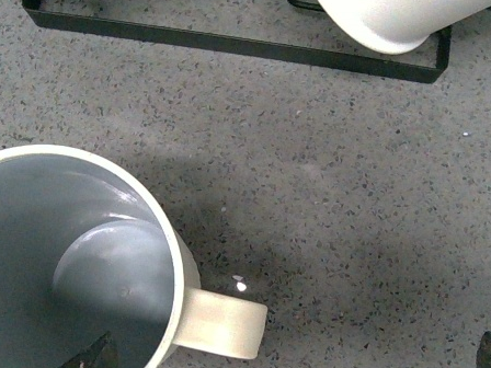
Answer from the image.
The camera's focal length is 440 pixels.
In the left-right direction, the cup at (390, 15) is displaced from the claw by 4.0 cm right.
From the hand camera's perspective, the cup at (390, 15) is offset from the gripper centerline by 6.3 cm up.
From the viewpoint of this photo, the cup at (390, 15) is 15.2 cm away.
